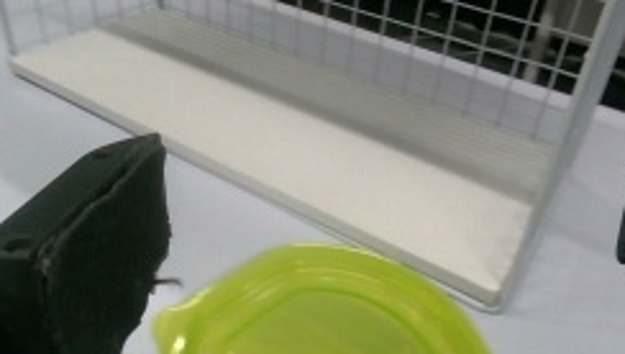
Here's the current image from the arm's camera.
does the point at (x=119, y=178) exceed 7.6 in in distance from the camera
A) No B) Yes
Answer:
A)
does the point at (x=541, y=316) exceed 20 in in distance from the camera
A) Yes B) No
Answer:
B)
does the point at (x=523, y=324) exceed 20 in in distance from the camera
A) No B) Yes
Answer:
A)
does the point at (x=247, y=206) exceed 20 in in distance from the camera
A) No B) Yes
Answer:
A)
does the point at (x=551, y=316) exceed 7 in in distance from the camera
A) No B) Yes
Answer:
B)
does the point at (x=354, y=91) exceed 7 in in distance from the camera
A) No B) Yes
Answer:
B)
